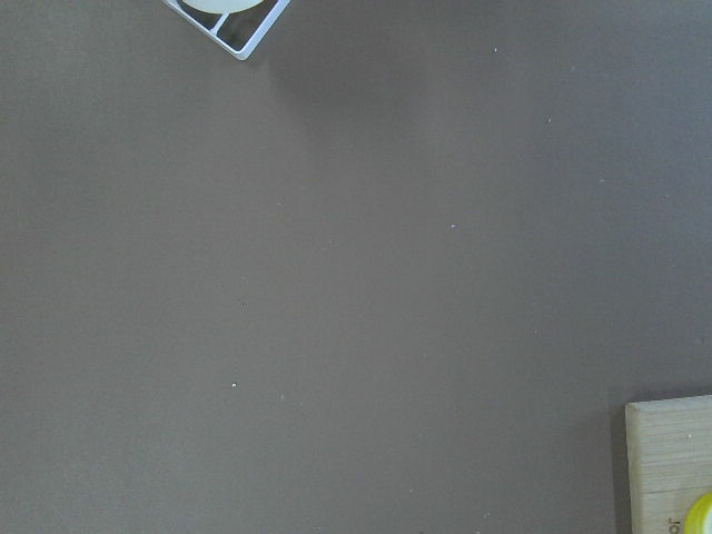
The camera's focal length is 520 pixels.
> Straight-line distance, point 126,481 to point 389,274, in centimeters? Reply in plain English.
They're about 25.4 cm apart.
> For this image, determine the depth of point 389,274. Measure in centimeters. Reply in plain English.
That's 38.9 cm.
> Depth of point 501,48 from the viewer, in centimeters? Reply in plain English.
Somewhere near 38.5 cm.
> From point 501,48, how far is point 421,496, in centimeters? Reply in plain English.
Just about 34.3 cm.
> Quick one: depth of point 421,496, in centimeters? Reply in plain English.
About 39.2 cm.
> From point 116,500, how far is point 350,395, in centimeters? Reply in plain English.
Close to 19.5 cm.
